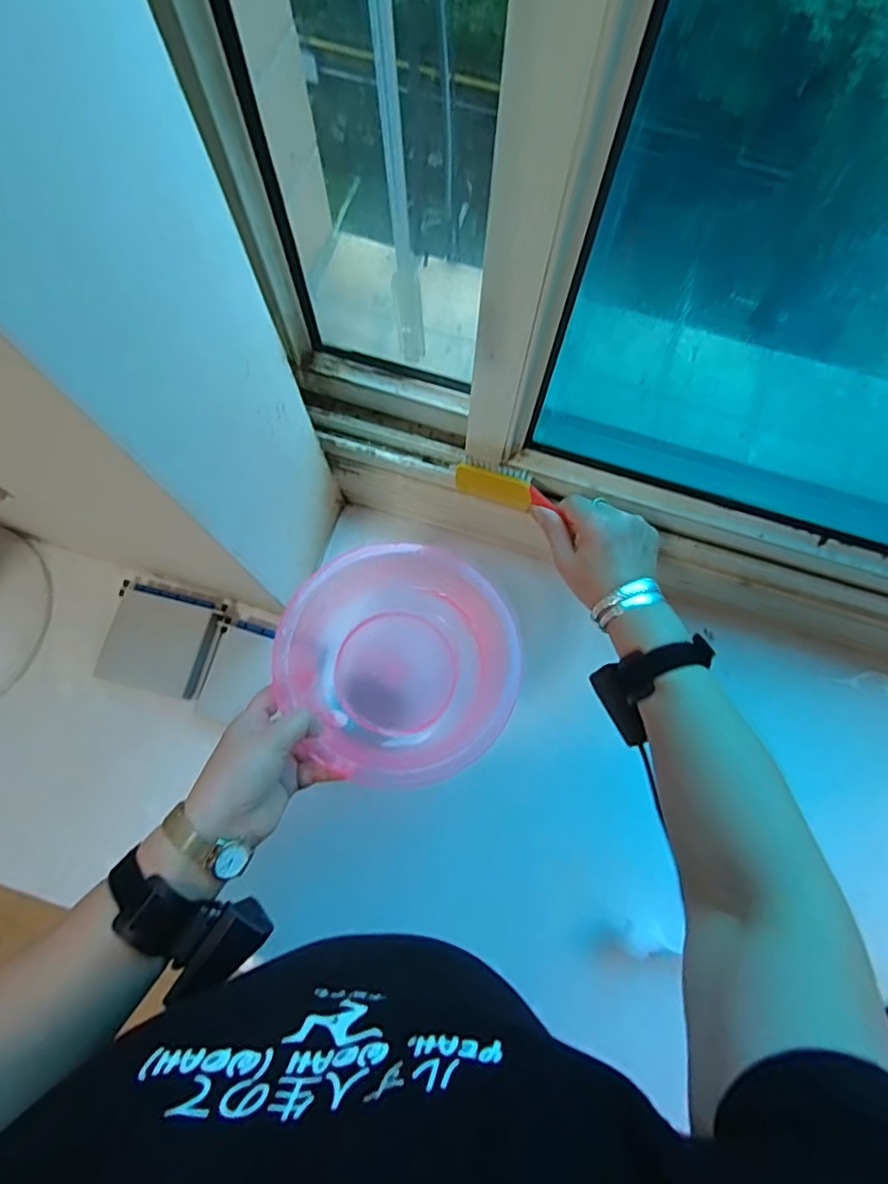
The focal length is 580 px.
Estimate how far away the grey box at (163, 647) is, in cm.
63.7
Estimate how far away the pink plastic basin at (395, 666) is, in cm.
52.0
